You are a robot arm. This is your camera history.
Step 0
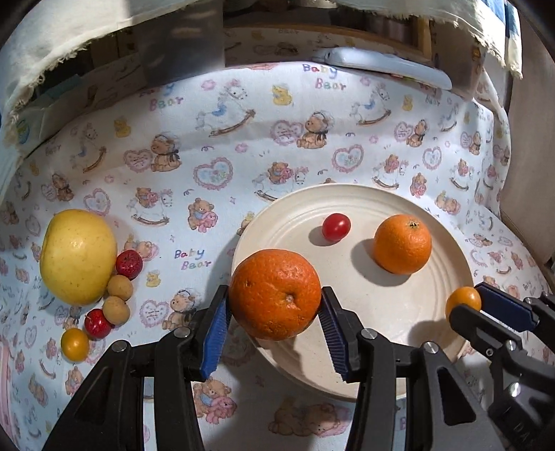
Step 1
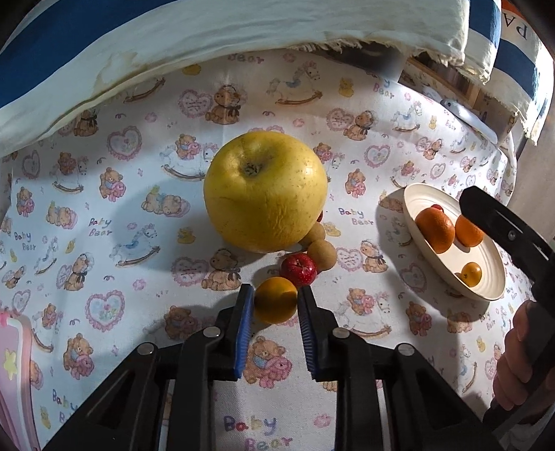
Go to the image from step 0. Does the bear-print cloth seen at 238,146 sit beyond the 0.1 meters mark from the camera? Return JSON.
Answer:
{"answer": true}
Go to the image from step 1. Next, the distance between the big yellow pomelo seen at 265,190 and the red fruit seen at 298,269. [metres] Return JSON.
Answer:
{"answer_m": 0.059}
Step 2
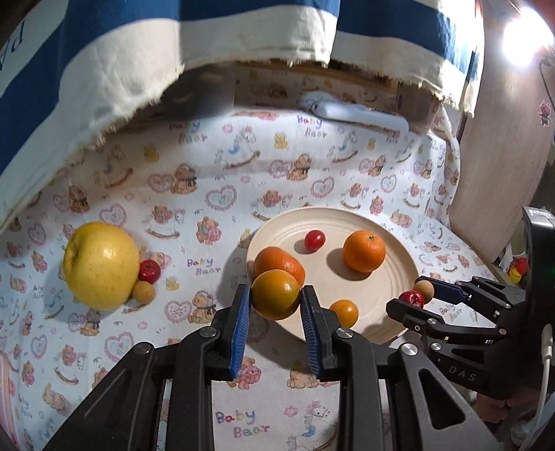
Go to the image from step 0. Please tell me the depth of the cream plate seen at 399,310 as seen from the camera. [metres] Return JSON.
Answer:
{"answer_m": 0.136}
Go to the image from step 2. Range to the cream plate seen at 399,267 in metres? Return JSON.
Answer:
{"answer_m": 0.238}
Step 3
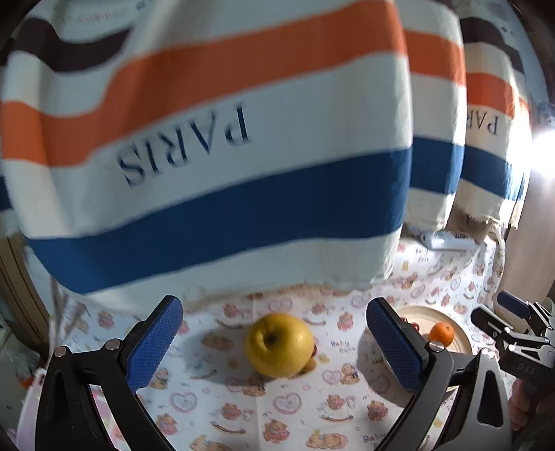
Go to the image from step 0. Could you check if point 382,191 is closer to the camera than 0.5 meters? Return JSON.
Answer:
{"answer": true}
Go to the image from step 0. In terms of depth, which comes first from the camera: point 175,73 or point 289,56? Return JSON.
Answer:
{"answer": "point 175,73"}
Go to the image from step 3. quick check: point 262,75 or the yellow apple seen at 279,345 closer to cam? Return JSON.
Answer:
{"answer": "point 262,75"}
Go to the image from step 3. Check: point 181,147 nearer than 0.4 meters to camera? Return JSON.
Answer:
{"answer": true}
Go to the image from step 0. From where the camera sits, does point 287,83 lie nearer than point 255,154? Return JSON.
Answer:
{"answer": true}
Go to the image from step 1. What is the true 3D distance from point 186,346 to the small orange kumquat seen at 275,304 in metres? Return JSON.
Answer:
{"answer_m": 0.056}
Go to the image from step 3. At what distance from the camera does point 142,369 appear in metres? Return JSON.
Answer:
{"answer_m": 0.058}
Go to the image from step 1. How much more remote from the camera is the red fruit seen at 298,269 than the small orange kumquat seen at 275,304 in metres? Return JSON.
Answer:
{"answer_m": 0.034}
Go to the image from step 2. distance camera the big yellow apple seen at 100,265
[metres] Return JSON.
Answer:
{"answer_m": 0.133}
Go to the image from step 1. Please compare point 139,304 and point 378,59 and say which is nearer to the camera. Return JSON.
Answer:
{"answer": "point 139,304"}
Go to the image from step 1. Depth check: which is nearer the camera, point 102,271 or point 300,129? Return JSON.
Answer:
{"answer": "point 102,271"}
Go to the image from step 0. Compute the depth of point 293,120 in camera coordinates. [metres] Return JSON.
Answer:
{"answer_m": 0.169}
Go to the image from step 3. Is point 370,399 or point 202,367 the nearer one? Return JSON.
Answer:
{"answer": "point 370,399"}
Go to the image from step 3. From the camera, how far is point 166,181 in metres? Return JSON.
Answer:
{"answer_m": 0.177}
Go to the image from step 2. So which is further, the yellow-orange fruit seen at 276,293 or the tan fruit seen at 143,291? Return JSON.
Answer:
{"answer": "tan fruit"}
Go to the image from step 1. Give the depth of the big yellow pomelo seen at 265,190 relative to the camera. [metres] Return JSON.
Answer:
{"answer_m": 0.119}
